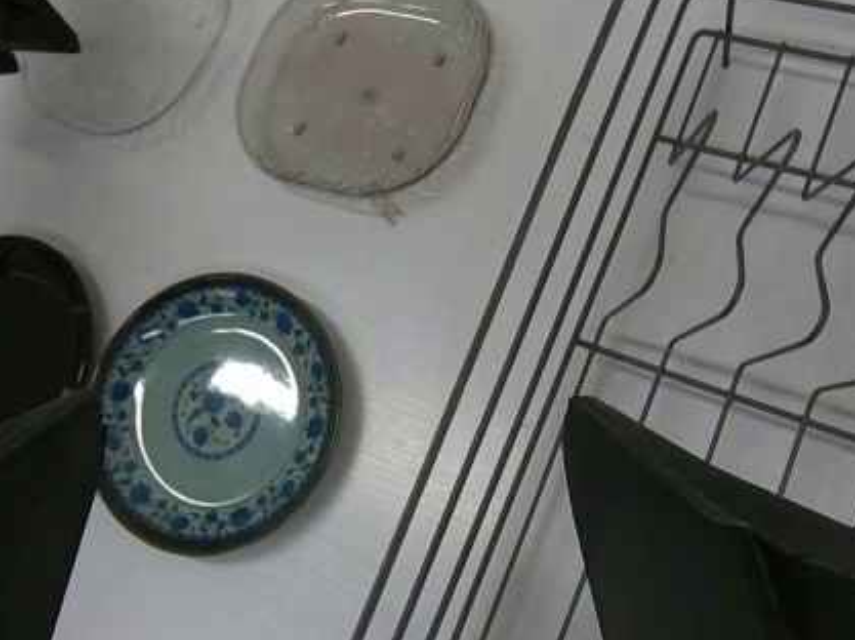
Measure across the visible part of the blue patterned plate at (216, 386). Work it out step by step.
Physical size ≈ 14.8 cm
Edges: (214, 275), (225, 548)
Apparent size = sqrt((225 - 214)^2 + (548 - 275)^2) = 273 px
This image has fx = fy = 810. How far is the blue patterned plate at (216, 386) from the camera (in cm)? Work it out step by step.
Depth = focal length * physical size / apparent size = 810 * 14.8 / 273 = 43.9 cm
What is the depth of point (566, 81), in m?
0.437
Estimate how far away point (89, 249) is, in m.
0.502
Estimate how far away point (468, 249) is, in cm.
42.6
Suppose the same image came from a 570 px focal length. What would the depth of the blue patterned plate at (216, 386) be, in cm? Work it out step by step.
Depth = focal length * physical size / apparent size = 570 * 14.8 / 273 = 30.9 cm
